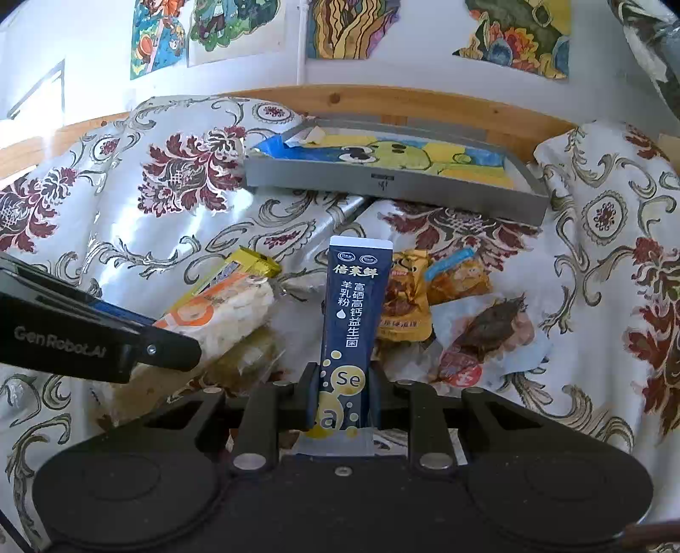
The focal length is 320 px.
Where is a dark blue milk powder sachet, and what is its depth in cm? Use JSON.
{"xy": [350, 348], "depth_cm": 13.5}
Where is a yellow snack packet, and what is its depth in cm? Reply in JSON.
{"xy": [407, 319], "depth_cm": 21.7}
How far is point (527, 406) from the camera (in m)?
0.163
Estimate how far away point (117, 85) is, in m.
0.617
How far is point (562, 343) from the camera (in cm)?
20.8
